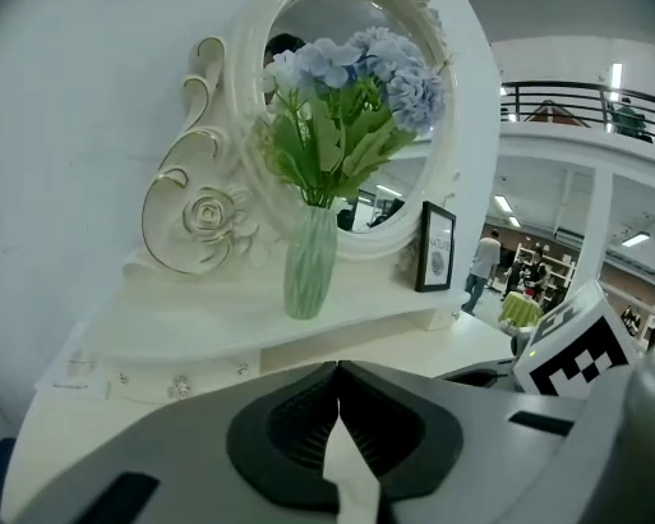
The range from the camera to the spot at pixel (353, 192) is 20.9 cm.
The range from the camera to the spot at pixel (393, 151) is 17.1 cm.
The range from the camera to the spot at pixel (390, 294) is 36.6 cm.
